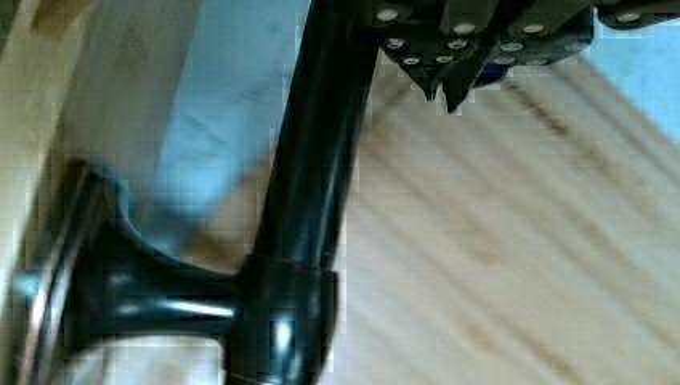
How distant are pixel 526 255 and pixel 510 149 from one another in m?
0.048

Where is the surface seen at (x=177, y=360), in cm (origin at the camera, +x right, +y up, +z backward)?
(-6.2, -6.3, -18.2)

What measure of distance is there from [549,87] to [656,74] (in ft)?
0.212

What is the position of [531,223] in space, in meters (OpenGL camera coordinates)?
(0.082, -0.016, -0.221)

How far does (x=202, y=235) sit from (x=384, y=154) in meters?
0.081

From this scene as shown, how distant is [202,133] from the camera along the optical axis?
200 millimetres

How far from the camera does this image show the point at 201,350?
18.4 cm

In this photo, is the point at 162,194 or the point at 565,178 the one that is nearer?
the point at 162,194

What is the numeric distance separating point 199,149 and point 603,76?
0.632 feet

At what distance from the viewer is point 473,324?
209mm

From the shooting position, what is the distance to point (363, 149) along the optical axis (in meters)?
0.209

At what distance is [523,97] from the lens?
9.01 inches

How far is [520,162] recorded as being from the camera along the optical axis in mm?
224

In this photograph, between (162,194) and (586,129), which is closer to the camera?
(162,194)

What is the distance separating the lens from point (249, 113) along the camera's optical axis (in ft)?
0.673

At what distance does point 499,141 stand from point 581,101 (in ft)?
0.159

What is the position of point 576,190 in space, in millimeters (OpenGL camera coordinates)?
(105, -1, -228)

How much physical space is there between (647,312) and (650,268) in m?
0.020

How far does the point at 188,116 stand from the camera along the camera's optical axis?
200 mm

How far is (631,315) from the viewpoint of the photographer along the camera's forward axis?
0.737 ft
